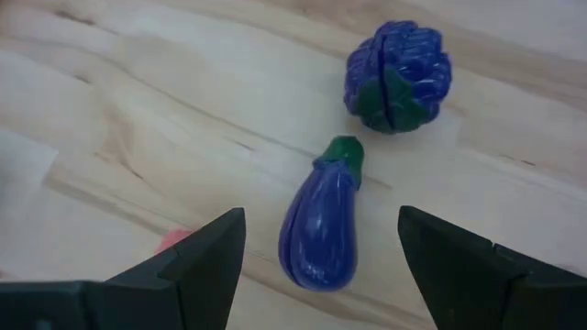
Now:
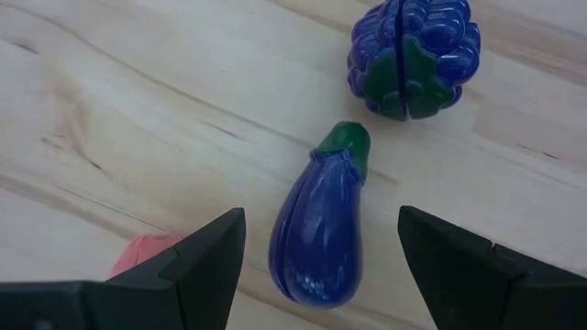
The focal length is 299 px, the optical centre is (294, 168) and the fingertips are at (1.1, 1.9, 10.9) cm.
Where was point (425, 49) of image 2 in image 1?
[402, 76]
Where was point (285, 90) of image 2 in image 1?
[293, 109]
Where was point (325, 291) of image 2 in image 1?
[325, 277]
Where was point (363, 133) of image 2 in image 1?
[357, 145]
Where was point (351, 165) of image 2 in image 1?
[346, 172]
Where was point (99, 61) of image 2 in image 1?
[141, 89]
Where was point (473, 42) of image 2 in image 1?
[445, 69]
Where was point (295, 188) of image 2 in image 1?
[300, 192]
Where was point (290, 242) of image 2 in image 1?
[295, 237]
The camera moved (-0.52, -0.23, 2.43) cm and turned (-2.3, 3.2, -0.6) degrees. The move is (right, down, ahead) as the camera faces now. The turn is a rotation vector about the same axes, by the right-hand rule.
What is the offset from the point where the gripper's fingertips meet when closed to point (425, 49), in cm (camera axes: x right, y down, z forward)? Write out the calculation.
Same point in image 1: (402, 76)
Lens distortion: small
Corrected for the turn = (402, 76) rotated by (2.3, -3.2, 0.6) degrees = (386, 66)
Shift in x = 386 - 425 = -39 px
Pixels from centre = 386 - 294 = 92 px
Depth = (focal length * move right - pixels from centre * move ahead) / shift = (299 * (-0.52) - 92 * 2.43) / (-39) = (-155.48 - 223.56) / (-39) = -379.04 / (-39) = 9.7 cm
Right of the camera = (x - centre x) * depth / focal length = (425 - 294) * 9.7 / 299 = 4.2 cm
Down from the camera = (y - centre y) * depth / focal length = (49 - 168) * 9.7 / 299 = -3.9 cm
From the fingertips = (right, down, depth) - fingertips = (4.2, -3.9, 9.7) - (1.1, 1.9, 10.9) = (3.1, -5.8, -1.2) cm
Would closing now pinch that exact spot? no
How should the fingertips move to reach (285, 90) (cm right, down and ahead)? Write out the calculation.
Same point in image 1: (293, 109)
Lens distortion: small
Corrected for the turn = (293, 109) rotated by (2.3, -3.2, 0.6) degrees = (277, 96)
Shift in x = 277 - 285 = -8 px, too small to triangulate
Depth: about 14.3 cm
Right of the camera = (x - centre x) * depth / focal length = (285 - 294) * 14.3 / 299 = -0.4 cm
Down from the camera = (y - centre y) * depth / focal length = (90 - 168) * 14.3 / 299 = -3.7 cm
From the fingertips = (right, down, depth) - fingertips = (-0.4, -3.7, 14.3) - (1.1, 1.9, 10.9) = (-1.5, -5.6, 3.4) cm
Would closing now pinch that exact spot? no
